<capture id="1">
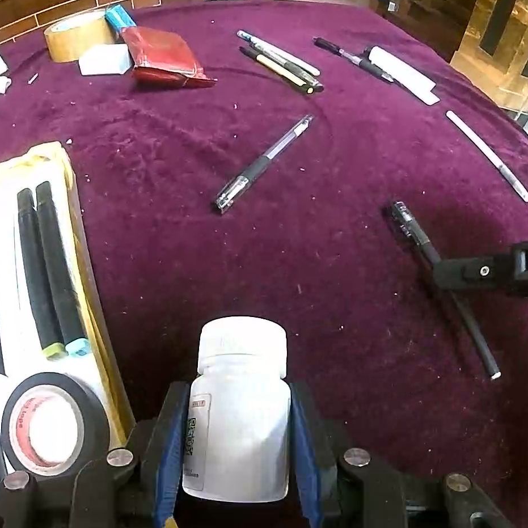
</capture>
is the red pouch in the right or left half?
left

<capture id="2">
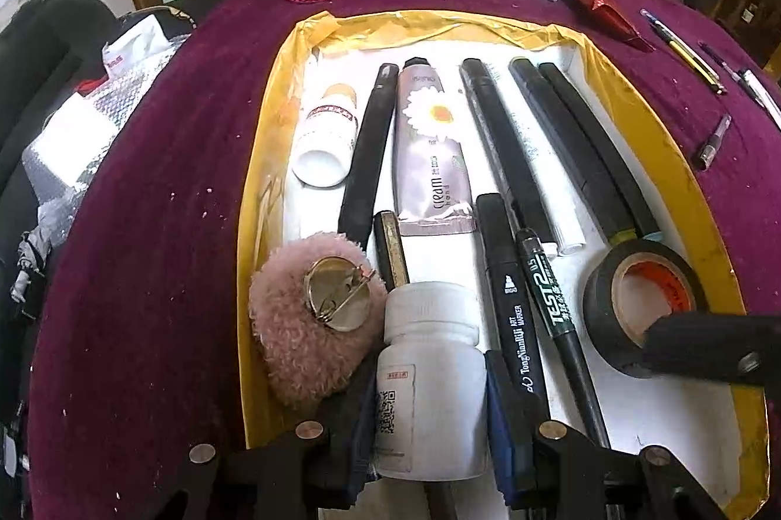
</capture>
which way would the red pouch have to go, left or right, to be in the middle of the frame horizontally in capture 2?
left

